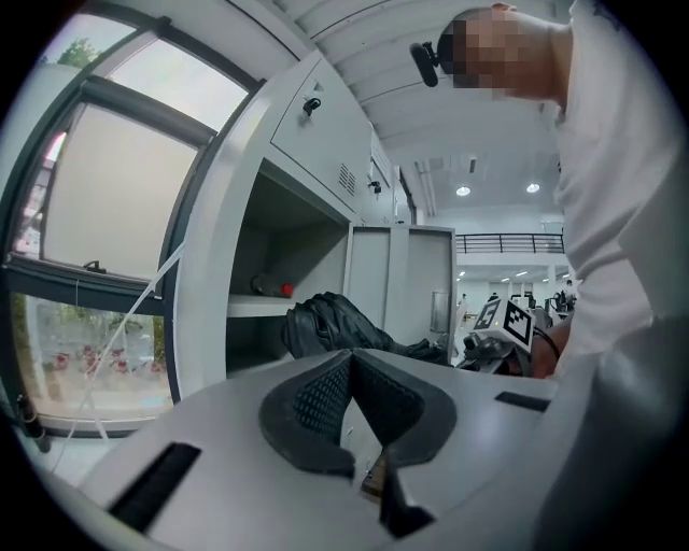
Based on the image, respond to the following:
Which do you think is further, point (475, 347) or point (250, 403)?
point (475, 347)

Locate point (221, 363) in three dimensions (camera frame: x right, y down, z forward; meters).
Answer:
(-0.151, 0.108, 0.153)

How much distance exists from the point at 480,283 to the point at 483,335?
7067 millimetres

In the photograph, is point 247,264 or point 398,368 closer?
point 398,368

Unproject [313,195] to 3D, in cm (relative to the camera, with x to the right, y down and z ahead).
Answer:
(-6.4, -15.4, 29.7)

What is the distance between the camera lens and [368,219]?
1.621 ft

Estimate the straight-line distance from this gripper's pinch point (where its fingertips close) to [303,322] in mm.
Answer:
92

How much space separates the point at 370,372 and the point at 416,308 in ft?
1.01

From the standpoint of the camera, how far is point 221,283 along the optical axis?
0.530 feet

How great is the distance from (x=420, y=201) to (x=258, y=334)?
611.3 centimetres

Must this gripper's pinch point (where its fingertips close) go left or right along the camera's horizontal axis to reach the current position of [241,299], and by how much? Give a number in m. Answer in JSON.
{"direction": "left", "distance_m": 0.210}

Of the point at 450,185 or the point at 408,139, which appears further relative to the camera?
the point at 450,185

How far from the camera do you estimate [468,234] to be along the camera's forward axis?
16.380ft

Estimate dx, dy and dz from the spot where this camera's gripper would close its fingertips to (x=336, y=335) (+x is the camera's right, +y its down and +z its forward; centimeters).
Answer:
(-1.9, 1.5, 6.3)

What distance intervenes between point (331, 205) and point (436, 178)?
543.9 centimetres

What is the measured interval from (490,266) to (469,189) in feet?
9.18

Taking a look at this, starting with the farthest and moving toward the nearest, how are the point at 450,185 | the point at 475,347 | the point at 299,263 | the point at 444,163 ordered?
1. the point at 450,185
2. the point at 444,163
3. the point at 299,263
4. the point at 475,347

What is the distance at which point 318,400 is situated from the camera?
0.07 metres

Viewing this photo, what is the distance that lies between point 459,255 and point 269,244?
6574mm

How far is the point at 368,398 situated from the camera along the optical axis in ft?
0.28

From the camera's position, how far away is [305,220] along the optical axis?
0.44m

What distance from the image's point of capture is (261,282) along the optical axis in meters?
0.53

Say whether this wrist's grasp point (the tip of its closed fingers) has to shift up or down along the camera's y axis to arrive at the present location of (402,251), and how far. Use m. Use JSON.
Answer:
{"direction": "up", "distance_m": 0.107}

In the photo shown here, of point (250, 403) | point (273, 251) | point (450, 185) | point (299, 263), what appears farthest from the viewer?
point (450, 185)

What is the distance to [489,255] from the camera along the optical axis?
4.76 meters

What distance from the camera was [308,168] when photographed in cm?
27.2

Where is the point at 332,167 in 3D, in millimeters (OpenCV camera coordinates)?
(-33, -243, 331)
